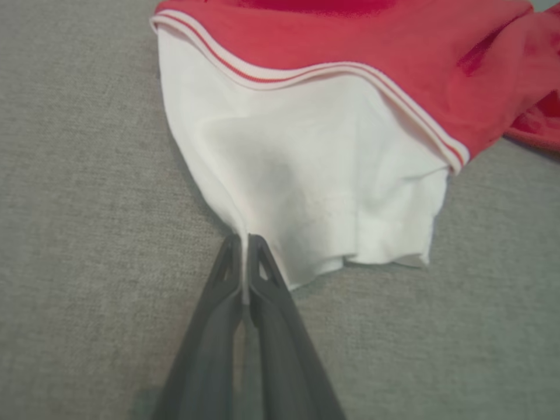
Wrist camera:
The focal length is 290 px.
- what is distance of the point at <361, 378> to the camera
[mm]
- About 92 millimetres.
- Roughly how far is the point at <361, 378> from the white sleeve at <308, 175> in the actual scene? [mm]
- About 68 millimetres.
- Check: the white sleeve at <308, 175> nearer than 40 millimetres to camera? Reply YES or NO.
- NO.
- Is the point at <63, 325> located more distant from the camera compared to the point at <293, 95>? Reply YES or NO.
- NO.
- What is the direct line distance between the point at <63, 325> and the point at <293, 95>? [mm]
- About 120 millimetres.
- Camera distance of the point at <72, 209>? [mm]
- About 92 millimetres.
- I'd like the distance from the camera to the point at <300, 194>. [mm]
- About 93 millimetres.
- From where this photo was taken, how far away is the point at <334, 263>? [mm]
- About 90 millimetres.
